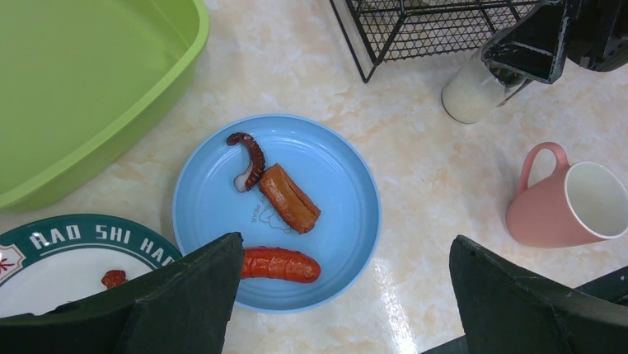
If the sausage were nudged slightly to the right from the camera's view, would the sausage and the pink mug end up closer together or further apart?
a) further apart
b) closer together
b
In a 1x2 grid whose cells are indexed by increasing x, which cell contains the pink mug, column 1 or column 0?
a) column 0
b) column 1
b
